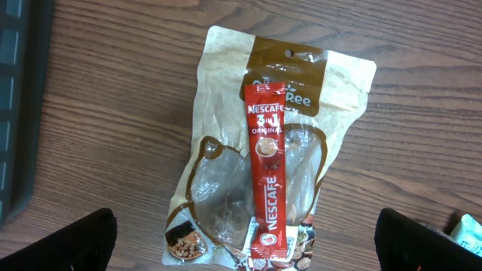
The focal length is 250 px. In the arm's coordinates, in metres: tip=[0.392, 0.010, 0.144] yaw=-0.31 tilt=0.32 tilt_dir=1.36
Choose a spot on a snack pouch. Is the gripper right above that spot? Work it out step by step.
Snack pouch: pixel (325, 76)
Going straight down, the gripper lands at: (245, 156)
Offset right in the picture ~ 0.071 m
Offset up in the picture ~ 0.070 m
Picture right, in the arm's axes = (cos(yaw), sin(yaw)) = (cos(-0.31), sin(-0.31)) = (0.952, -0.305)
Picture up, in the arm's axes = (-sin(yaw), cos(yaw)) = (0.305, 0.952)
Move = offset right * picture right + offset up * picture up = 0.071 * (0.952, -0.305) + 0.070 * (0.305, 0.952) = (0.089, 0.045) m
New position = tip + move = (0.392, 0.010) + (0.089, 0.045) = (0.481, 0.055) m
Distance to move = sqrt(0.089**2 + 0.045**2) = 0.100 m
Lined up (within 0.02 m)? 0.100 >= 0.02, so no
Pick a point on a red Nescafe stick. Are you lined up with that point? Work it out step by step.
Red Nescafe stick: pixel (265, 96)
Going straight down, the gripper lands at: (245, 156)
Offset right in the picture ~ 0.016 m
Offset up in the picture ~ 0.051 m
Picture right, in the arm's axes = (cos(yaw), sin(yaw)) = (cos(-0.31), sin(-0.31)) = (0.952, -0.305)
Picture up, in the arm's axes = (-sin(yaw), cos(yaw)) = (0.305, 0.952)
Move = offset right * picture right + offset up * picture up = 0.016 * (0.952, -0.305) + 0.051 * (0.305, 0.952) = (0.031, 0.044) m
New position = tip + move = (0.392, 0.010) + (0.031, 0.044) = (0.423, 0.054) m
Distance to move = sqrt(0.031**2 + 0.044**2) = 0.054 m
Lined up (within 0.02 m)? 0.054 >= 0.02, so no
